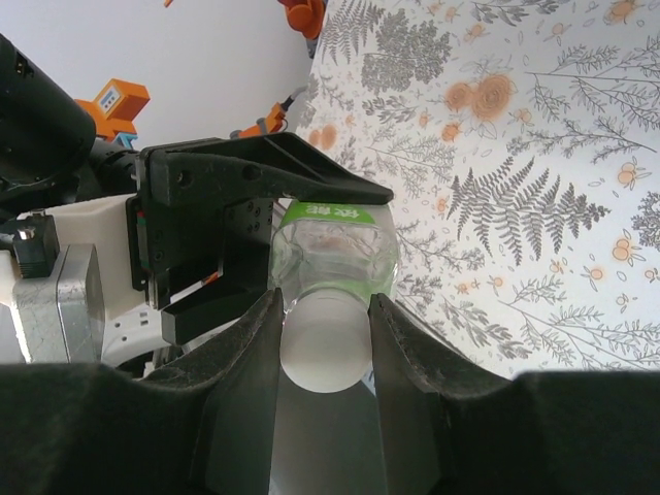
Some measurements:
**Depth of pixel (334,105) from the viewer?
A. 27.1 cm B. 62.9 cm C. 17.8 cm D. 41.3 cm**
B. 62.9 cm

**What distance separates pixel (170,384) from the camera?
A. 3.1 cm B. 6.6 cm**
B. 6.6 cm

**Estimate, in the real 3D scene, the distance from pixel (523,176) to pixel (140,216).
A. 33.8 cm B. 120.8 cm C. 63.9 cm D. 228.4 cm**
A. 33.8 cm

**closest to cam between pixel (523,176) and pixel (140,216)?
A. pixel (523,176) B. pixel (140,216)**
B. pixel (140,216)

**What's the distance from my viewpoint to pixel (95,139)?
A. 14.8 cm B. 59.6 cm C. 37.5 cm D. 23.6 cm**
D. 23.6 cm

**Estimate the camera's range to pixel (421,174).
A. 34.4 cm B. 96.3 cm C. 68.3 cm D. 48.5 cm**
D. 48.5 cm

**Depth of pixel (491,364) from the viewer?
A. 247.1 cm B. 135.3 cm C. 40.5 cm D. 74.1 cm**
C. 40.5 cm

